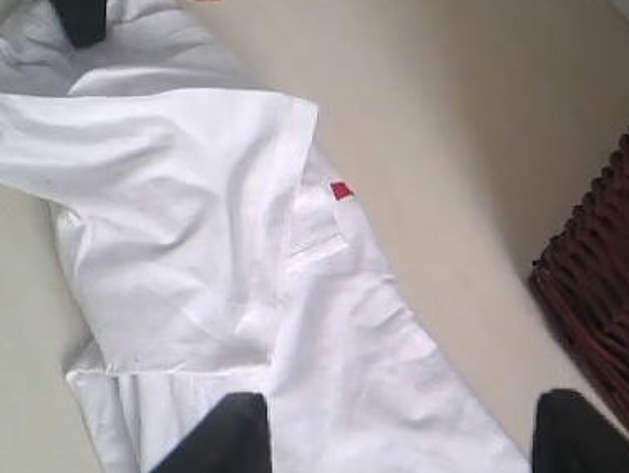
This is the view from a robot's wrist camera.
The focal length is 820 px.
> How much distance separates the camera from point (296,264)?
Roughly 50.4 cm
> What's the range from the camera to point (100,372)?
Roughly 46.0 cm
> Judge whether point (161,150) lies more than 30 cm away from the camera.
Yes
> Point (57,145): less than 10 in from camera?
No
